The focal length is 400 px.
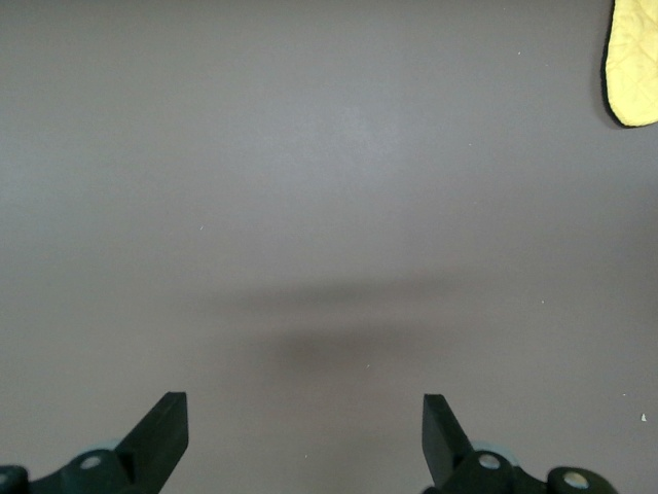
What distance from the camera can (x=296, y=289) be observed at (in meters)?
0.540

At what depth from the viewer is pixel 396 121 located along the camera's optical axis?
511 mm

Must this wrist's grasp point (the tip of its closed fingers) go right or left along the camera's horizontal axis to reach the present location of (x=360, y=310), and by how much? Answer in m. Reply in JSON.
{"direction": "right", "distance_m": 0.049}

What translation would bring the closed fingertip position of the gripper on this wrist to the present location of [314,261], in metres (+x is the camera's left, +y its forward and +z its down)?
(0.014, 0.370, -0.048)

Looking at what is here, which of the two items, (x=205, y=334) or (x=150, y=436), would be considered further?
(x=205, y=334)

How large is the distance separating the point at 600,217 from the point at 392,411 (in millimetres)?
385

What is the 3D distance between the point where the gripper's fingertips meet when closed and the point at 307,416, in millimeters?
437

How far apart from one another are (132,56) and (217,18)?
0.121 m

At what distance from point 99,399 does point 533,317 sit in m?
0.623

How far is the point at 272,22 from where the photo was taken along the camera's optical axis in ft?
1.641

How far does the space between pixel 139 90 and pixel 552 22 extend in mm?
534

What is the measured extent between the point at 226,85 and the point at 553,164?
17.18 inches

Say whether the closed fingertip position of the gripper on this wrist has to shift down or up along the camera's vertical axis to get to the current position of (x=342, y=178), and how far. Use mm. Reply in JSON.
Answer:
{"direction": "up", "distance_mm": 157}

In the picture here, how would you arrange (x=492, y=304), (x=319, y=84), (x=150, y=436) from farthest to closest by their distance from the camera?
(x=492, y=304), (x=319, y=84), (x=150, y=436)

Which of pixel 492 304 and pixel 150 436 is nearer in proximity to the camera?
pixel 150 436

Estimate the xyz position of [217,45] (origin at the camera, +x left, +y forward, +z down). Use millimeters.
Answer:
(147, 505, -263)

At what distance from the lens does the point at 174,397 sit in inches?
5.54

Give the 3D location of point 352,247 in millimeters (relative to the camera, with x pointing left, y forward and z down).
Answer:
(-26, 531, -5)

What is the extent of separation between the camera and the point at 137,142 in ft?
1.714

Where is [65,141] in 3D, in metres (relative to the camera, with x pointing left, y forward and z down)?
(0.355, 0.524, -0.146)

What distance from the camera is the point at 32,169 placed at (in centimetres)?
53.0

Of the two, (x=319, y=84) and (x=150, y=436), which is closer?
(x=150, y=436)

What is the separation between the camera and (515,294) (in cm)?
53.8

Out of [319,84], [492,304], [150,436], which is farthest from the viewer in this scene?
[492,304]

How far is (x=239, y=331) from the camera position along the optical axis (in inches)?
21.69

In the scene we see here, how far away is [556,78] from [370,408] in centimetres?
50.2

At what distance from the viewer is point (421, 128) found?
51.2cm
